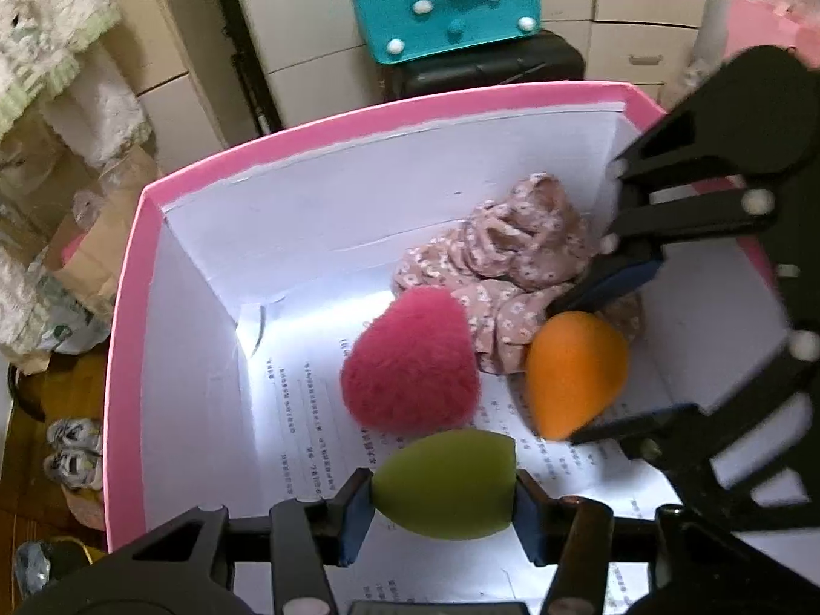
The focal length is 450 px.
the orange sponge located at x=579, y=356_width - 1.6 in.
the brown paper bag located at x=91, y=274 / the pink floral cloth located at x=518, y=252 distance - 32.9 in.
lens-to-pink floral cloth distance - 7.2 in.
